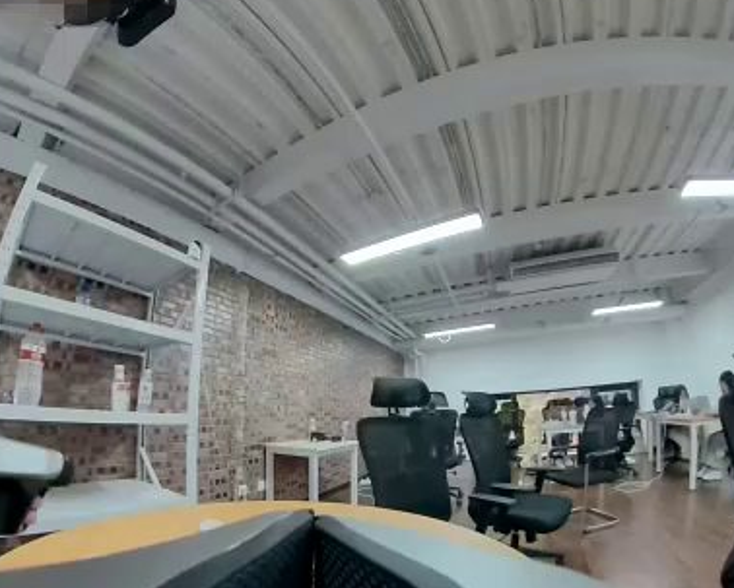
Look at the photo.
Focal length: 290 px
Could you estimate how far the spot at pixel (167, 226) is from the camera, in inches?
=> 73.1
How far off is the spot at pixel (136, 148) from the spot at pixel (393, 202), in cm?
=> 198.6
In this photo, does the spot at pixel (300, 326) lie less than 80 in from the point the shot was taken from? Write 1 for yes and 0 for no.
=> 0
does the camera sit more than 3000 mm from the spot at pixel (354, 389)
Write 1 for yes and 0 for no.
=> 1
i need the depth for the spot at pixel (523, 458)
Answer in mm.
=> 3703
